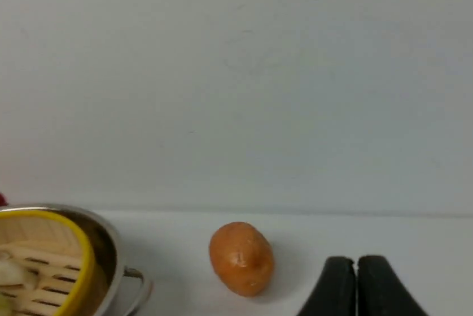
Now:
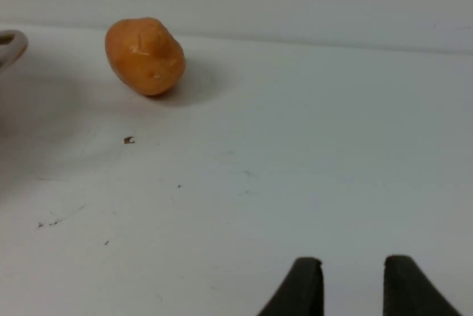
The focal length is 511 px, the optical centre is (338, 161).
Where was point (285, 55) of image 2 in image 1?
[358, 232]
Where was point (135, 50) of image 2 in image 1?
[236, 262]
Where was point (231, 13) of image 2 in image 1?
[309, 195]
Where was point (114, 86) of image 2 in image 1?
[215, 281]
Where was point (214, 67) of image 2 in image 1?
[297, 252]
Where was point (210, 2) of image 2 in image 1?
[291, 187]
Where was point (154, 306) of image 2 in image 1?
out of view
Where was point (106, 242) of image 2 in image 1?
out of view
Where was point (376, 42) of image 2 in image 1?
[440, 211]
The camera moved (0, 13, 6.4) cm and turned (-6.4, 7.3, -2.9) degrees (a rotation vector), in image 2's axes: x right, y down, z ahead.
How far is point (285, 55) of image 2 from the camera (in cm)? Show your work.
In image 1: (358, 232)
Lens distortion: small
With the camera's turn undone = (358, 232) rotated by (6.4, -7.3, 2.9) degrees = (291, 174)
Shift in y = 174 - 55 = 119 px
Pixels from centre = 174 - 161 = 13 px
Depth = (focal length × move down - pixels from centre × move ahead) / shift = (511 × 13 - 13 × 6.4) / 119 = (6643 - 83.2) / 119 = 6559.8 / 119 = 55.1 cm
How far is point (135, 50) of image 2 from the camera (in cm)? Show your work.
In image 1: (236, 262)
Lens distortion: small
With the camera's turn undone = (236, 262) rotated by (6.4, -7.3, 2.9) degrees = (165, 199)
Shift in y = 199 - 50 = 149 px
Pixels from centre = 199 - 161 = 38 px
Depth = (focal length × move down - pixels from centre × move ahead) / shift = (511 × 13 - 38 × 6.4) / 149 = (6643 - 243.2) / 149 = 6399.8 / 149 = 43.0 cm
